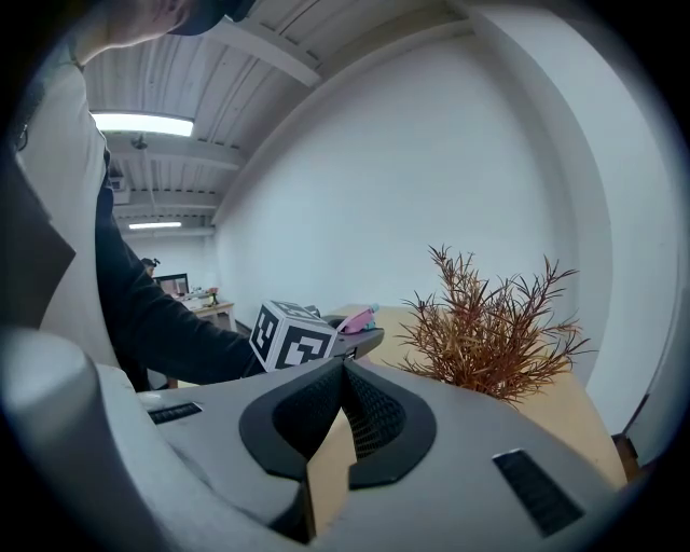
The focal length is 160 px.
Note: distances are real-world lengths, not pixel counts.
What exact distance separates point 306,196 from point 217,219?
11.144ft

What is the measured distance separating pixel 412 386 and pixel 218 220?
4.511 m

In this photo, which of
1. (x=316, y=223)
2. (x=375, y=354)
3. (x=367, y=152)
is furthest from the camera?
(x=316, y=223)

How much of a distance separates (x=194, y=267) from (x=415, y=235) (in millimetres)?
5316

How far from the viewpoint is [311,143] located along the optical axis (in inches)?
49.87

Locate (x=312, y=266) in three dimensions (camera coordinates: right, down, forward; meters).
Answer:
(-0.292, -0.063, 1.380)

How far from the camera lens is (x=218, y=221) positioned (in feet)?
10.344

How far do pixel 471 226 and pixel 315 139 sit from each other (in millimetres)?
1458

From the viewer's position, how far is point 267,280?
188.7 cm

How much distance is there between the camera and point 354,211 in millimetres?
1074

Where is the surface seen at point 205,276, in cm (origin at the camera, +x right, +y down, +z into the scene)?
(-394.2, 6.6, 373.4)

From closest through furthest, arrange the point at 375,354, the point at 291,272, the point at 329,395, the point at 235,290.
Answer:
the point at 329,395
the point at 375,354
the point at 291,272
the point at 235,290

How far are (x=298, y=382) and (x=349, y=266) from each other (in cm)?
107.4

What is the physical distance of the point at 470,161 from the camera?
616 millimetres

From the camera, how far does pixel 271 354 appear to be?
14.1cm

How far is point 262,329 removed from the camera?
166mm

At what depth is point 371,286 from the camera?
3.439 ft

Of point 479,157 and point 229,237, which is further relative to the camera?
point 229,237

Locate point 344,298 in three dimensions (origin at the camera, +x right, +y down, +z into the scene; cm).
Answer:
(-1.2, 17.7, 119.5)

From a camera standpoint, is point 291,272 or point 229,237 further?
point 229,237

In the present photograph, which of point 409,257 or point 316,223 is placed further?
point 316,223

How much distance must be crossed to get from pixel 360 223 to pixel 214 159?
2.806 metres

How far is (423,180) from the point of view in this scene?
2.564 ft
